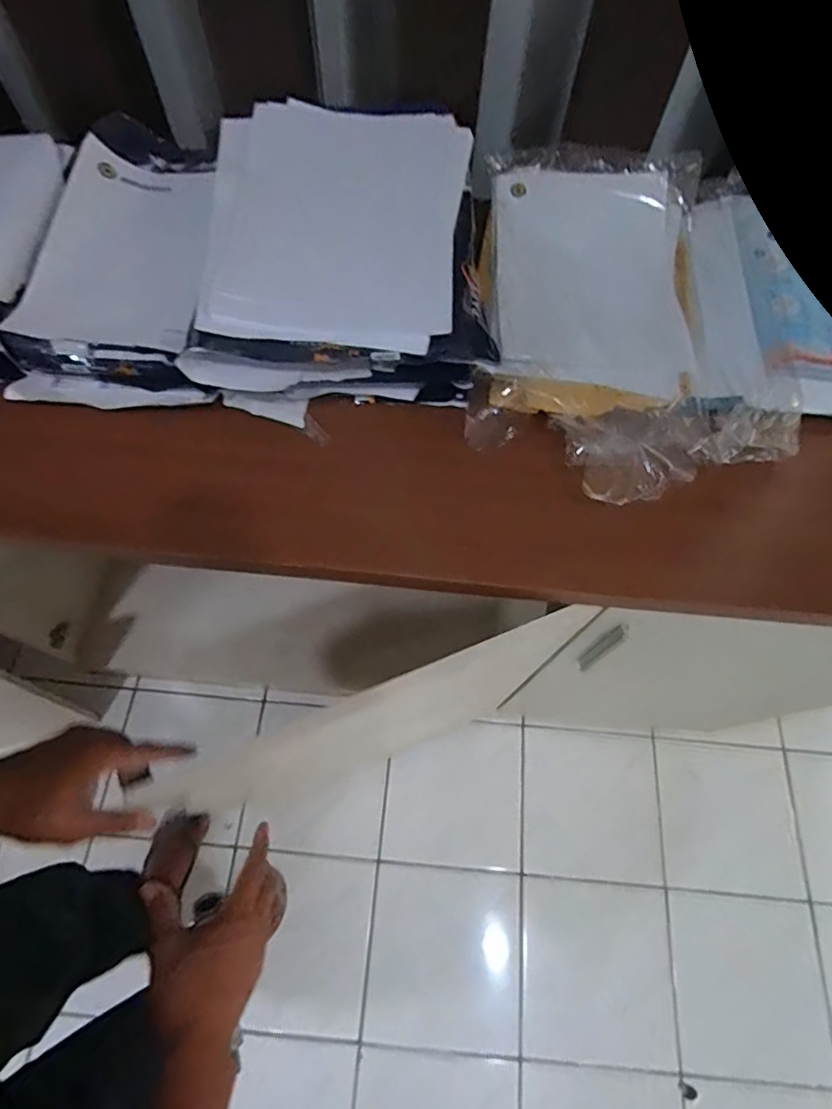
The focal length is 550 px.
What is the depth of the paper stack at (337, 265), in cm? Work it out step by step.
Edges: (300, 101), (300, 428)
Actual span ~ 35.5 cm
Apparent span = 428 - 101 = 327 px
Distance from the camera = focal length * actual span / apparent span = 550 * 35.5 / 327 = 59.7 cm
